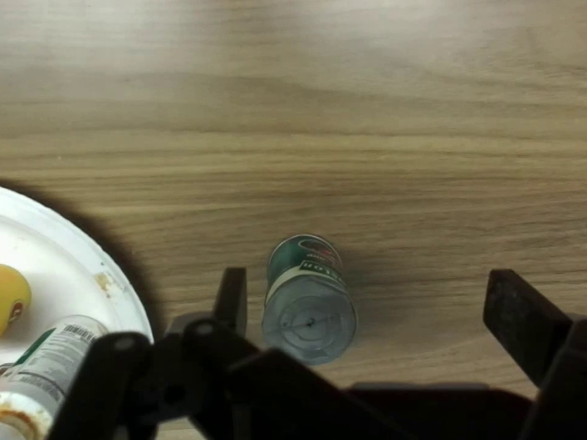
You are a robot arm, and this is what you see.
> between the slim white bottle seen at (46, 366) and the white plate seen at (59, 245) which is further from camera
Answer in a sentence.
It would be the white plate.
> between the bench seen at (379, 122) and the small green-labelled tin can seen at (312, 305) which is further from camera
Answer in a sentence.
It would be the bench.
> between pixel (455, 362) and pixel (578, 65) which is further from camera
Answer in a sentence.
It would be pixel (455, 362).
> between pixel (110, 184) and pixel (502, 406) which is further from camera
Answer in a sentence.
It would be pixel (110, 184).
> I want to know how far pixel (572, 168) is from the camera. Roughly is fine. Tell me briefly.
About 25 centimetres from the camera.
